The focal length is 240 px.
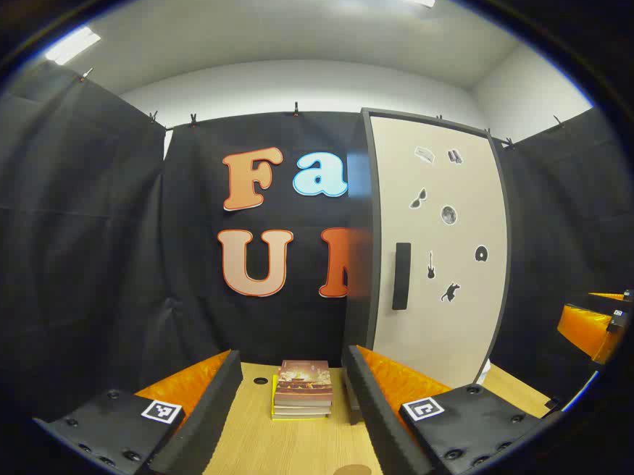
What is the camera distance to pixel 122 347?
527 mm

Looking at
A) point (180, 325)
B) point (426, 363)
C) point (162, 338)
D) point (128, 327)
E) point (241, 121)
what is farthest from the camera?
point (241, 121)

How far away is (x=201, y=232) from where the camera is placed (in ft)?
3.08

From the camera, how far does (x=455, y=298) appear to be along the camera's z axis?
41.4 centimetres

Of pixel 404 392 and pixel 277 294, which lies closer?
pixel 404 392

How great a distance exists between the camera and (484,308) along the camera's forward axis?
0.42 meters

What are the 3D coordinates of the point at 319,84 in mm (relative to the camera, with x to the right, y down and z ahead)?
(36, -979, 1044)

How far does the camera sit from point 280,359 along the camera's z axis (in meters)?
0.89

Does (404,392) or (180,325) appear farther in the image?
(180,325)

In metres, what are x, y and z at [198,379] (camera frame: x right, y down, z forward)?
(-0.061, 0.086, 0.090)

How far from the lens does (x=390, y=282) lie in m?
0.43

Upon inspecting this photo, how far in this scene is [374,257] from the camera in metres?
0.44

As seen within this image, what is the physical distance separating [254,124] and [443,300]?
110.4 centimetres

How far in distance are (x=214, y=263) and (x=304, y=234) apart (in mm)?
417

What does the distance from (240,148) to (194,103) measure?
0.51 metres

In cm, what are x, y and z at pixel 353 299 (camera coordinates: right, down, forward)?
(10.4, 19.6, 63.4)

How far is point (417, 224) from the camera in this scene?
42.6cm

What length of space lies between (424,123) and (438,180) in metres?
0.16

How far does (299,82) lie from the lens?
3.389ft

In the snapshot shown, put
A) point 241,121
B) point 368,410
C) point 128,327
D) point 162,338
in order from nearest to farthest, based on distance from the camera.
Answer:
1. point 368,410
2. point 128,327
3. point 162,338
4. point 241,121

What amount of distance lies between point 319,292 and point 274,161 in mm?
666

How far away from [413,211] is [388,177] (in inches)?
3.59

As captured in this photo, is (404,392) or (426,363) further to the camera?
(426,363)
